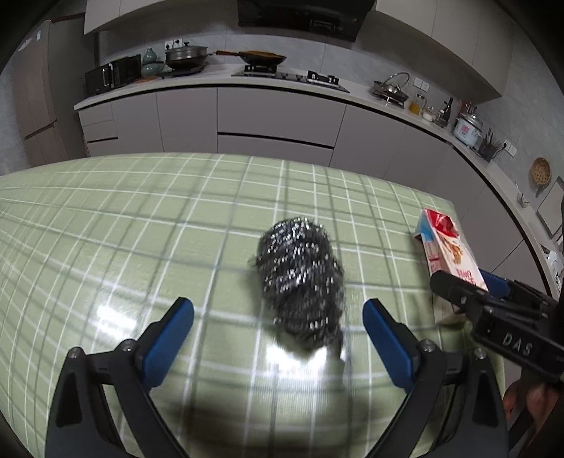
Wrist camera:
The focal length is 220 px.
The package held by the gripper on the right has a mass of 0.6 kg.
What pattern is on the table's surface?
A grid of pale lines

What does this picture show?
A dark, shiny clump sits on a green table between the jaws of a gripper, with another gripper holding a package at the right and a kitchen counter behind.

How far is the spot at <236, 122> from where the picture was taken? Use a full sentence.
By my estimate, the spot at <236, 122> is 47.4 inches from the camera.

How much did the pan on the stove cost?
Can't tell from the photo

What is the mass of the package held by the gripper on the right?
Its mass is 0.6 kg.

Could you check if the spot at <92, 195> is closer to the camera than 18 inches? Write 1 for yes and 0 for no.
1

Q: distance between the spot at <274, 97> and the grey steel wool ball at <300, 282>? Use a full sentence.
The Euclidean distance from the spot at <274, 97> to the grey steel wool ball at <300, 282> measures 50.3 inches.

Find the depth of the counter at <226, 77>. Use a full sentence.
The distance from the camera to the counter at <226, 77> is 38.6 inches.

